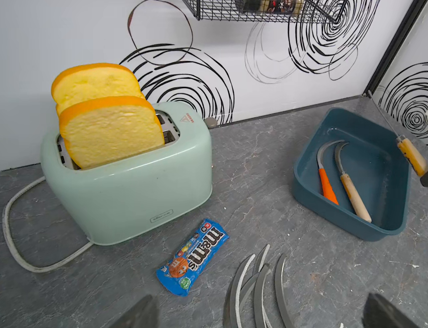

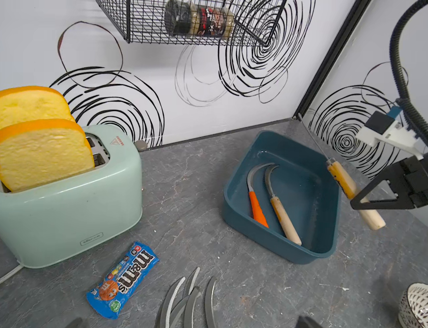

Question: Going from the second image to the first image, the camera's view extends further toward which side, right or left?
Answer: Left

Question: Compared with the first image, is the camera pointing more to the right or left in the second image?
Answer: Right

